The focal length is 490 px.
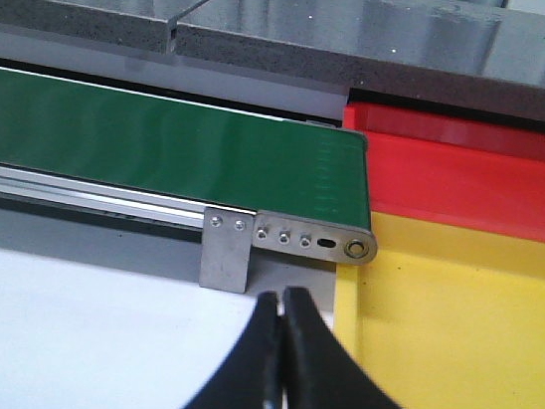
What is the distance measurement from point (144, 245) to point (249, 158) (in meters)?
0.105

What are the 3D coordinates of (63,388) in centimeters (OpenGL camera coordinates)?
(-11.5, -10.1, -27.5)

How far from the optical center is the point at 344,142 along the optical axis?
0.422 meters

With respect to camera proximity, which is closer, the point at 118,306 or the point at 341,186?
the point at 118,306

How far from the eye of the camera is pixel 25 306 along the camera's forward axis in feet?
1.044

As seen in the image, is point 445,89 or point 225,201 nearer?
point 225,201

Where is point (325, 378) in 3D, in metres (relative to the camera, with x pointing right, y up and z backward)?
(0.008, -0.027, -0.077)

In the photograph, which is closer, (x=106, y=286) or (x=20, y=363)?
(x=20, y=363)

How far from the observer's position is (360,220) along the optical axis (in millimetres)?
323

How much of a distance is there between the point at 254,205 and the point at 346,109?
0.310m

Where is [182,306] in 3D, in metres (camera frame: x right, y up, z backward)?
(-0.061, -0.069, -0.335)

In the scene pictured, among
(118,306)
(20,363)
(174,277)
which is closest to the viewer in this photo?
(20,363)

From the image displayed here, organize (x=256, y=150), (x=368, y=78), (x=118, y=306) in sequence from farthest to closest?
1. (x=368, y=78)
2. (x=256, y=150)
3. (x=118, y=306)

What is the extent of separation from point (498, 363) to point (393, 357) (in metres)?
0.072

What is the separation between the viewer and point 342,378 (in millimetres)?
77

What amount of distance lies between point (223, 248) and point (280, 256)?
0.241 feet

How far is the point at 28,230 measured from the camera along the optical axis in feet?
1.243

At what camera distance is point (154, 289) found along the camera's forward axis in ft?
1.133

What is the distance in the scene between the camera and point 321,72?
1.910 feet

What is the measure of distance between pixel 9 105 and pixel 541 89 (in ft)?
1.783

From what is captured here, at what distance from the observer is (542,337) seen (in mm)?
351

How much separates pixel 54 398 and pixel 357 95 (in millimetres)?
465

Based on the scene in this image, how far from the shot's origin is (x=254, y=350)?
86mm
